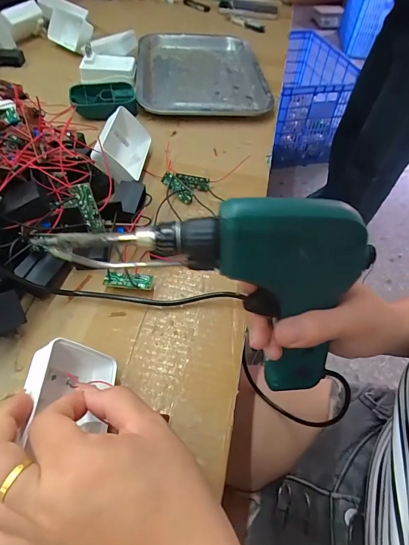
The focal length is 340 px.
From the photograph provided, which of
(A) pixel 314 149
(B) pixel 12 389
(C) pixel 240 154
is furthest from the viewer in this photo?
(A) pixel 314 149

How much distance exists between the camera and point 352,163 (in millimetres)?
1250

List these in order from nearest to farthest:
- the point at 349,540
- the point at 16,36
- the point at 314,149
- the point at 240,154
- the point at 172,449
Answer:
the point at 172,449 < the point at 349,540 < the point at 240,154 < the point at 16,36 < the point at 314,149

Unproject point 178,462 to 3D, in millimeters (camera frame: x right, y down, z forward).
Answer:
(-13, 96, 172)

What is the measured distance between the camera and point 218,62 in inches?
25.57

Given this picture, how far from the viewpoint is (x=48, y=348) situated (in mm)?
224

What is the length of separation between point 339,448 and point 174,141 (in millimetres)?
422

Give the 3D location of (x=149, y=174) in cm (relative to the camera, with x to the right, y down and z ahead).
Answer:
(-7.0, -12.3, 42.7)

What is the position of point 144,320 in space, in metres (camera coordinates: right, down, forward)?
(-0.053, 0.043, 0.299)

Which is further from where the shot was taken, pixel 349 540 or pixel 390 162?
pixel 390 162

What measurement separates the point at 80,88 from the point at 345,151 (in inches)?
40.76

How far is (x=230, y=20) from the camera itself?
0.827 m

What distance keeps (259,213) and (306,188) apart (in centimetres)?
176.1

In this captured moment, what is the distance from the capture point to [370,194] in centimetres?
116.8

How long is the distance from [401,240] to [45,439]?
175.6 cm

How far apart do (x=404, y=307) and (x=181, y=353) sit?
188 millimetres

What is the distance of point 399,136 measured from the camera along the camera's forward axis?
1.104 m

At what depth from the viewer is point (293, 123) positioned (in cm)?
181.0

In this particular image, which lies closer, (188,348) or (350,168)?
(188,348)

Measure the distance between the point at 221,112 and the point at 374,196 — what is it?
0.850 metres

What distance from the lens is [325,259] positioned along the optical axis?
19.5 cm

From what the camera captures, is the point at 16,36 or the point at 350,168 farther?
the point at 350,168

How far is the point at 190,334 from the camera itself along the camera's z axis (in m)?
0.293
